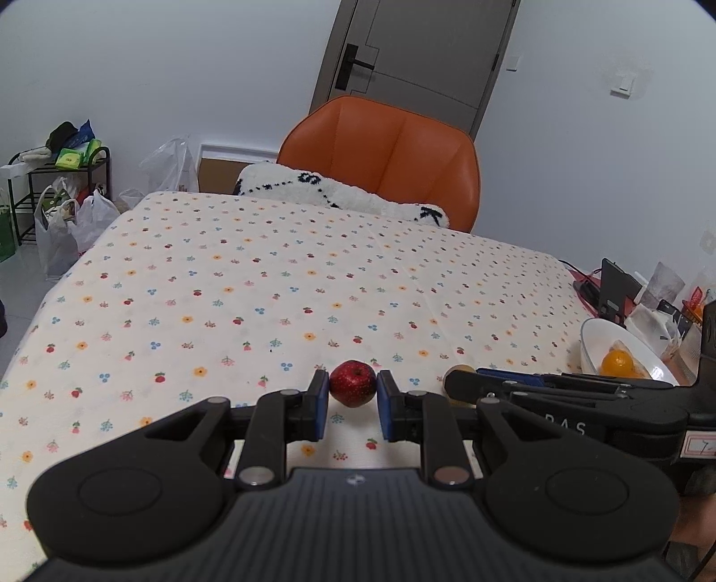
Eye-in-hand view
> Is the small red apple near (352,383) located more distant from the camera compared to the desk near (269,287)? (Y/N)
N
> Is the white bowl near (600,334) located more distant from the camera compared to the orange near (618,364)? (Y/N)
Y
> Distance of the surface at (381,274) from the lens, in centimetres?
Approximately 33.4 cm.
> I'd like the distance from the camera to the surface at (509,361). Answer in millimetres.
The camera is 271 mm from the surface at (509,361).
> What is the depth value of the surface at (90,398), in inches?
I'd say 5.4 in.
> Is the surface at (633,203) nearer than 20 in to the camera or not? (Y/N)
N
